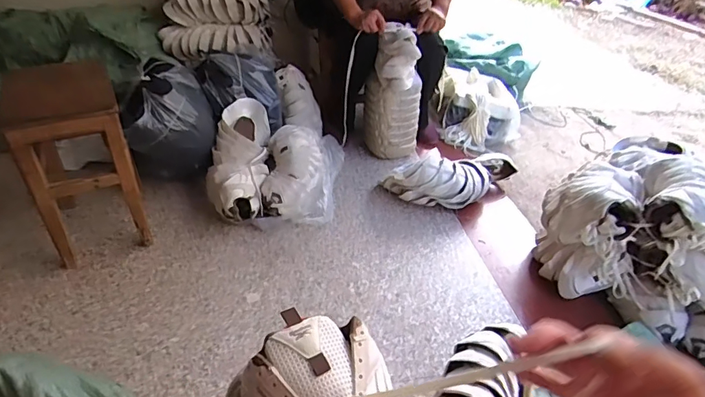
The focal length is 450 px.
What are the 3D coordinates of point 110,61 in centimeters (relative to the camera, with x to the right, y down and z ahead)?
(-89.2, -50.5, 167.7)

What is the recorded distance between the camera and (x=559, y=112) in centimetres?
240.4

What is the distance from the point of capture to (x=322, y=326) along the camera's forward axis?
1.483 ft

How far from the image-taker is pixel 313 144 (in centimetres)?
145.5

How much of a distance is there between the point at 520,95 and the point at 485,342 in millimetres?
1713

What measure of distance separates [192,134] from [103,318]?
0.550 meters

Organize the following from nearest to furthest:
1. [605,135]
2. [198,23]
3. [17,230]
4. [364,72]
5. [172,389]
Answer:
1. [172,389]
2. [17,230]
3. [364,72]
4. [198,23]
5. [605,135]

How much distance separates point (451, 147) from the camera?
5.949 feet

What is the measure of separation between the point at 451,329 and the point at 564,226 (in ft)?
1.302

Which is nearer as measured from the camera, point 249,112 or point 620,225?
point 620,225

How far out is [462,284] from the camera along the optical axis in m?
1.188

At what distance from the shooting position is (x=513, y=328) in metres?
0.924

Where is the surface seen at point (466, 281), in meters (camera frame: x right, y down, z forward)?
(0.299, 0.219, 1.197)

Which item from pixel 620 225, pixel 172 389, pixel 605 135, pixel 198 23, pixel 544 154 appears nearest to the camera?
pixel 172 389

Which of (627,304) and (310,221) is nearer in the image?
(627,304)

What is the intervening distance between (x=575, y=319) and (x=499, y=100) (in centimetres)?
100.8

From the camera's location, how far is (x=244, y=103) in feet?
4.826

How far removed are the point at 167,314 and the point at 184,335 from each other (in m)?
0.079

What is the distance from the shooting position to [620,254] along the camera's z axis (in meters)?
1.111

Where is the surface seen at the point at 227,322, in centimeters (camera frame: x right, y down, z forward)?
(-28.7, 28.4, 104.3)

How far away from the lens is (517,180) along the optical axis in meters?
1.710

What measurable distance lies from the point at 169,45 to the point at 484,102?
4.086 ft

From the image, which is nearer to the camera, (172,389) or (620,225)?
(172,389)
